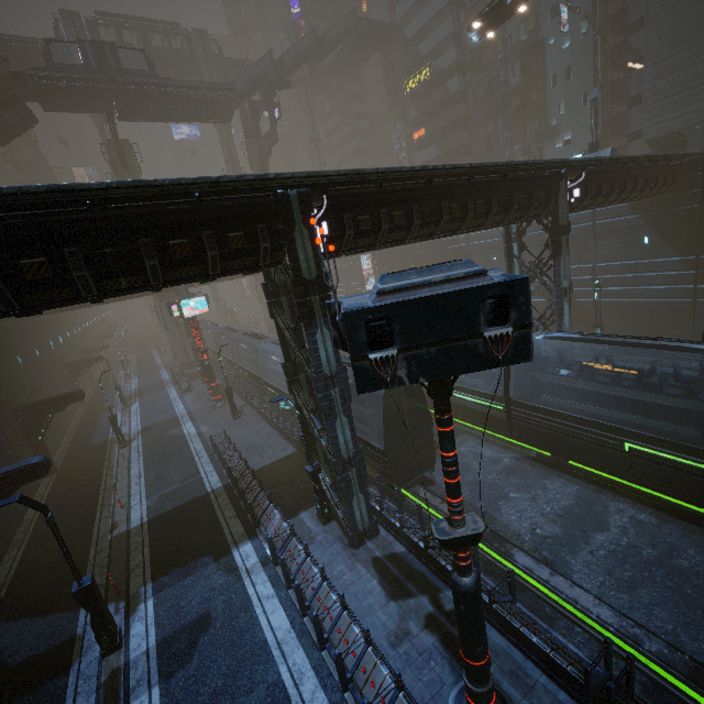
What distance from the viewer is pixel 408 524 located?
502 inches

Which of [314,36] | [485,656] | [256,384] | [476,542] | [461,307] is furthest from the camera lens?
[314,36]

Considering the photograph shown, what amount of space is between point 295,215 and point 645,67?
39119 mm

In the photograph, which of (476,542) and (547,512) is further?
(547,512)

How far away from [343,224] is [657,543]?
1473cm

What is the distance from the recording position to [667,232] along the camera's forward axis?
2375 centimetres

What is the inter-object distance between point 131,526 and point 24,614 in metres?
4.26

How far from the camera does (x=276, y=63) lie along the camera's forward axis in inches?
1592

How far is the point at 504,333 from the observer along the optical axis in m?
4.91

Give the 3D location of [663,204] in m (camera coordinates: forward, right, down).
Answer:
(23.31, 20.65, -9.80)

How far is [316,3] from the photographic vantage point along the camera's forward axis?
6297 cm

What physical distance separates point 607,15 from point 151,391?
6041 centimetres

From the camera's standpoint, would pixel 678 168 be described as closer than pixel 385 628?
No

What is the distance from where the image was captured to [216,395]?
97.9 ft

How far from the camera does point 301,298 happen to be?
10.2 meters

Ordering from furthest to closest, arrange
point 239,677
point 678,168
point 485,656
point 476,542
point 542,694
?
1. point 678,168
2. point 239,677
3. point 542,694
4. point 485,656
5. point 476,542

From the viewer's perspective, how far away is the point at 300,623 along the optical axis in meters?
10.4

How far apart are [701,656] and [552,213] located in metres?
16.1

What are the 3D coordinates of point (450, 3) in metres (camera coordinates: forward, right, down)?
(41.41, 11.58, -40.95)

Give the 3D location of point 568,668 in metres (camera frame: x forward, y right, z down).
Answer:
(7.56, 4.64, 6.79)

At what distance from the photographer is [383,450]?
14.6 m

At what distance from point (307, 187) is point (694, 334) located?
28653 millimetres

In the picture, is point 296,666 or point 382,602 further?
point 382,602
